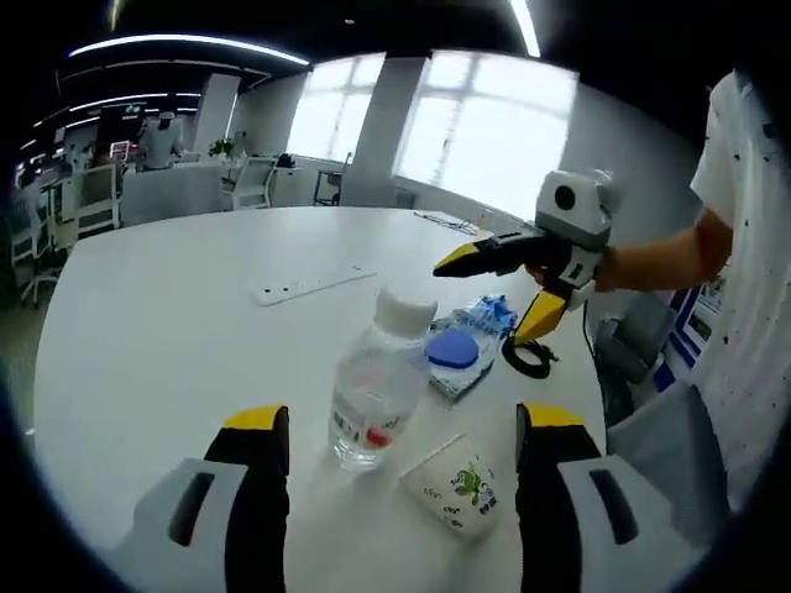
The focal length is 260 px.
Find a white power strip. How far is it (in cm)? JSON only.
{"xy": [270, 293], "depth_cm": 40.4}
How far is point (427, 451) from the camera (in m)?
0.233
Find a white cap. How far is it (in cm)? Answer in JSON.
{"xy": [404, 320], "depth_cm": 13.3}
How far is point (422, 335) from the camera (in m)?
0.144
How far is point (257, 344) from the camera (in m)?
0.297
